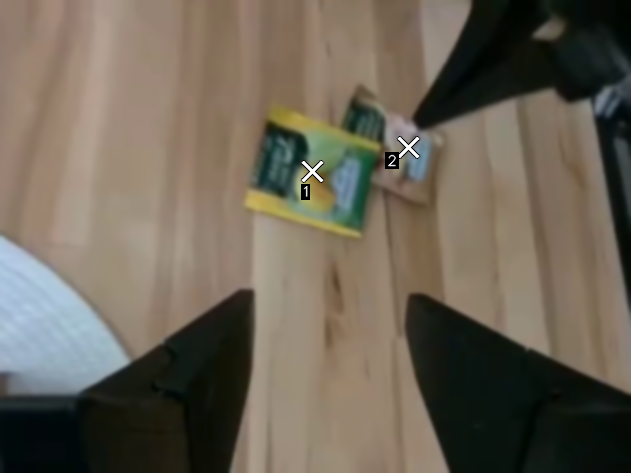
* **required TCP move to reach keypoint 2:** right: 65 millimeters; up: 14 millimeters; forward: 210 millimeters
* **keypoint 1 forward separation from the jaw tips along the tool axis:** 169 millimeters
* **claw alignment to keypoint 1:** left: 4 millimeters; up: 5 millimeters
